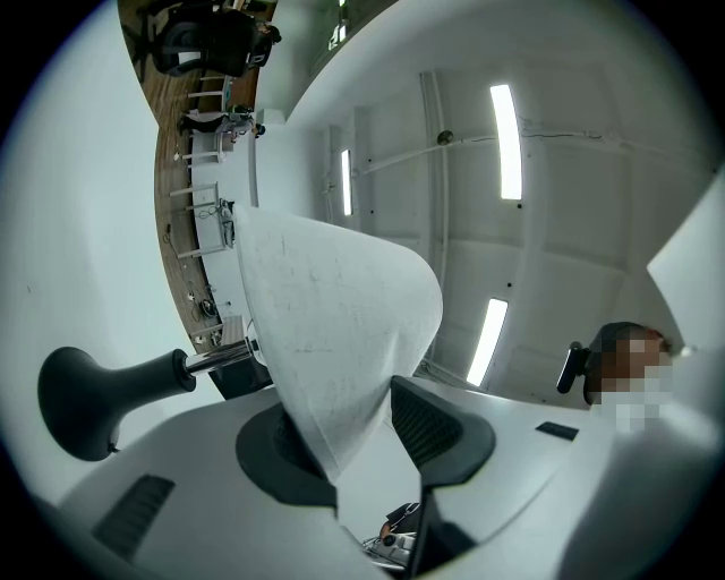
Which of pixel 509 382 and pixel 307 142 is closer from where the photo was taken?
pixel 509 382

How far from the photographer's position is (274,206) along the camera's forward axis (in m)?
3.31

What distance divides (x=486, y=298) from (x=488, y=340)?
2.761ft

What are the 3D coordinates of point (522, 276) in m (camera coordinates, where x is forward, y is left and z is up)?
(1.748, -2.048, 0.189)

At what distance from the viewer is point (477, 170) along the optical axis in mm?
1771

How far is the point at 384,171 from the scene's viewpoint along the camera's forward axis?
281.3 cm

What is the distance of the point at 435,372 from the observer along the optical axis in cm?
277.9

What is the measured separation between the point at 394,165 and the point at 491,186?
166.4 centimetres

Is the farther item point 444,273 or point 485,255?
point 444,273

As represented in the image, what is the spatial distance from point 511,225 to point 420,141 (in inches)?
73.50

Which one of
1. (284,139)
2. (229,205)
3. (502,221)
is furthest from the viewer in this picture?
(284,139)

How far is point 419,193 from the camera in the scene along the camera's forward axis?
7.894ft

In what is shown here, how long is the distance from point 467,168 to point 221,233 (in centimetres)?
360.1

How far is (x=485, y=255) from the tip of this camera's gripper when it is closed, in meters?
2.62

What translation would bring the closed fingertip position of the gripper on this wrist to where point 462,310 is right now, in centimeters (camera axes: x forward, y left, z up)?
(238.9, -155.3, -25.7)

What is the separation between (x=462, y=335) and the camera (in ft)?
8.44

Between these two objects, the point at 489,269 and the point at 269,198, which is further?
the point at 269,198

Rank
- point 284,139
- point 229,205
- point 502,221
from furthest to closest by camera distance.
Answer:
point 284,139 > point 229,205 > point 502,221

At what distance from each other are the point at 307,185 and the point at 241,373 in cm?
404.4

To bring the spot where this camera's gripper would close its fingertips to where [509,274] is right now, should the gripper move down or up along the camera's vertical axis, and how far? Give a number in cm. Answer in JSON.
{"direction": "up", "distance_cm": 27.8}

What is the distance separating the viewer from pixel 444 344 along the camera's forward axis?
2.87m

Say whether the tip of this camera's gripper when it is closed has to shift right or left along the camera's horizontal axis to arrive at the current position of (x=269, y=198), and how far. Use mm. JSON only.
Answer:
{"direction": "left", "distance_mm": 2088}

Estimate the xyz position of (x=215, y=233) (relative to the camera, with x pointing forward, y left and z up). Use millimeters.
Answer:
(2608, 2878, 1118)

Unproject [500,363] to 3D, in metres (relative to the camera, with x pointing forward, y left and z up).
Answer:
(2.142, -2.110, -1.117)

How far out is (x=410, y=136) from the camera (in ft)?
7.19

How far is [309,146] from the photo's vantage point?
3.28 meters

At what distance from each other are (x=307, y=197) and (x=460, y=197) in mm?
3283
